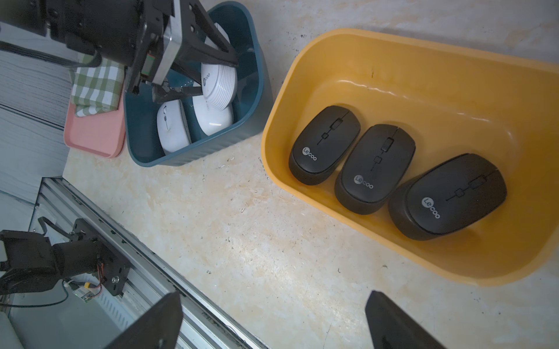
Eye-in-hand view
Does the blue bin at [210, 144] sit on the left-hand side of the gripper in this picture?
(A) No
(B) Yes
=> B
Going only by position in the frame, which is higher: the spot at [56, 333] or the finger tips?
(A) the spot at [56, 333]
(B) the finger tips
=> B
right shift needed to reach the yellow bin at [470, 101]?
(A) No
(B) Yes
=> B
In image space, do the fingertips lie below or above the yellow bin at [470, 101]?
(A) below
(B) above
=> A
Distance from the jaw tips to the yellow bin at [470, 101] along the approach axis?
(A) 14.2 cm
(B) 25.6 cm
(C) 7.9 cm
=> A
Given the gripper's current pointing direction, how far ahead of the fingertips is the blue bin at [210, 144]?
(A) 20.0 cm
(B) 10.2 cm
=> A
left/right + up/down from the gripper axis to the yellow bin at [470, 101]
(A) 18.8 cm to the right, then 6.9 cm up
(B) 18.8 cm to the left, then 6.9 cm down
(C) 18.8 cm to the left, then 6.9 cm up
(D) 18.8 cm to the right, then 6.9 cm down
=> A
